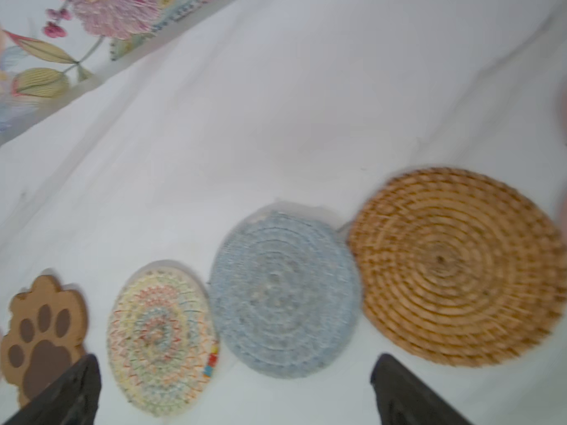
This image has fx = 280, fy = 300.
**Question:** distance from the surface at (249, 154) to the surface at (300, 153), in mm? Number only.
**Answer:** 41

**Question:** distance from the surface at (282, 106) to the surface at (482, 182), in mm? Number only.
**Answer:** 137

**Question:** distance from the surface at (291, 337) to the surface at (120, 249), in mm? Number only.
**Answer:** 167

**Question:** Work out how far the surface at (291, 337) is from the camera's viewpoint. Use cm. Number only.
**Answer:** 19.2

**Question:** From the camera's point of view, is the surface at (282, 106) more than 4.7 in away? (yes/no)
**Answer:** yes

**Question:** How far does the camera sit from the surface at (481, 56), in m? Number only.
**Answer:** 0.203

